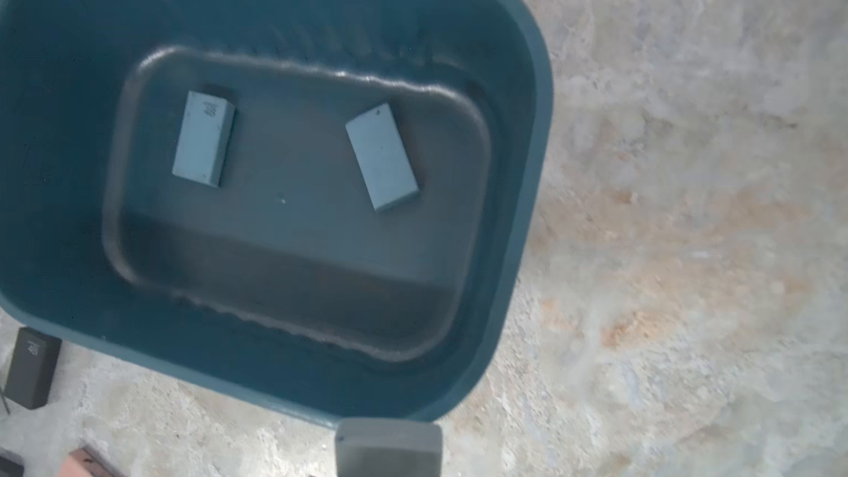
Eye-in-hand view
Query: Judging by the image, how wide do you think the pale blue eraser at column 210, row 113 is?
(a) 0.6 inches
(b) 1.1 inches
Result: (b)
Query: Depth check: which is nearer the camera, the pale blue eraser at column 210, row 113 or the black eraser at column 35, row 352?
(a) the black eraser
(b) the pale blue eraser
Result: (b)
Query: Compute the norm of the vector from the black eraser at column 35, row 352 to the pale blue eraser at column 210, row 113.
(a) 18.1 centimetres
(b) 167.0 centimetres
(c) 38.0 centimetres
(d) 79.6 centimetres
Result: (a)
